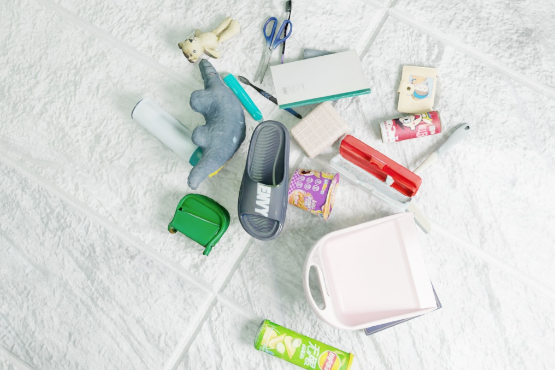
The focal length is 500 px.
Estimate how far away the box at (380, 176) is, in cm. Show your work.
Edges: (338, 148), (415, 194)
Real size across the view ~ 20.1 cm
Size in pixels = sqrt((415 - 338)**2 + (194 - 148)**2) = 90 px
Distance = focal length * real size / size in pixels = 500 * 20.1 / 90 = 111.7 cm
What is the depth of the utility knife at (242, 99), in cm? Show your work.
Edges: (223, 72), (262, 120)
Real size across the view ~ 15.0 cm
Size in pixels = sqrt((262 - 223)**2 + (120 - 72)**2) = 62 px
Distance = focal length * real size / size in pixels = 500 * 15.0 / 62 = 121.0 cm
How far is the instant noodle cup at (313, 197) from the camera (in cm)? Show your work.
Edges: (335, 173), (324, 220)
Real size across the view ~ 10.9 cm
Size in pixels = sqrt((335 - 324)**2 + (220 - 173)**2) = 48 px
Distance = focal length * real size / size in pixels = 500 * 10.9 / 48 = 113.5 cm
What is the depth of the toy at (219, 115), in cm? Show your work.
Edges: (201, 60), (197, 187)
Real size across the view ~ 29.7 cm
Size in pixels = sqrt((201 - 197)**2 + (187 - 60)**2) = 127 px
Distance = focal length * real size / size in pixels = 500 * 29.7 / 127 = 116.9 cm
